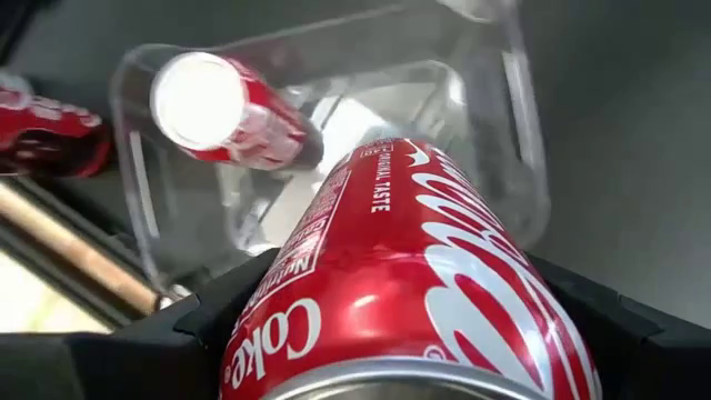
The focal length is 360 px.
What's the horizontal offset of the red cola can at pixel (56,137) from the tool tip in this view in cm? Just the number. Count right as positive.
-24.9
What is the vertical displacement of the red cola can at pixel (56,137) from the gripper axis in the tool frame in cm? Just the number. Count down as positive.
-0.9
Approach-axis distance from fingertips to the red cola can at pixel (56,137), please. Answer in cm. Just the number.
18.3
